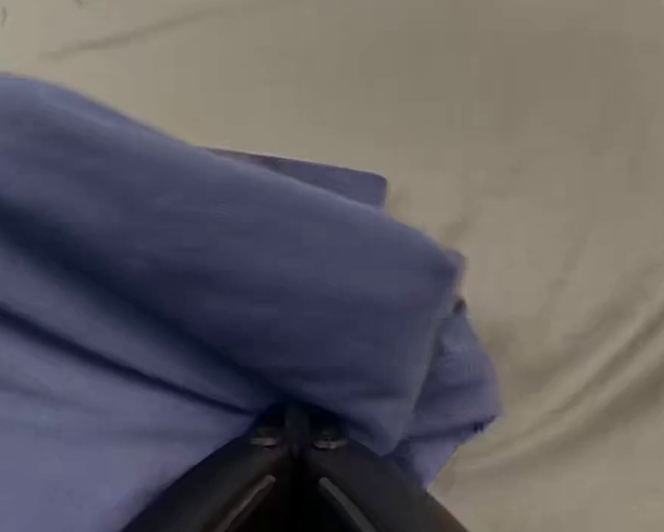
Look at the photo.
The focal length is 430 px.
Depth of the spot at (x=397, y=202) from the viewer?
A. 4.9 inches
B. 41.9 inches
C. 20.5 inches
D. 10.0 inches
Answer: A. 4.9 inches
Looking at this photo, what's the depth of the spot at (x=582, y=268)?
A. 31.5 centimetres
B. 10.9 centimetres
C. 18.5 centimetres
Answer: B. 10.9 centimetres
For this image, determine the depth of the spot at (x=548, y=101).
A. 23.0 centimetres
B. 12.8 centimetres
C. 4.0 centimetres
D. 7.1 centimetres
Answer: B. 12.8 centimetres
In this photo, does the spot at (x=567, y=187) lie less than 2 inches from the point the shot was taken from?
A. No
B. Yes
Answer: A. No
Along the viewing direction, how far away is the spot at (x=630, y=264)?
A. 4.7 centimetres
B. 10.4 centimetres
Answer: B. 10.4 centimetres
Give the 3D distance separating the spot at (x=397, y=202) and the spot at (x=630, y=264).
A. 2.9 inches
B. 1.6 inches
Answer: A. 2.9 inches
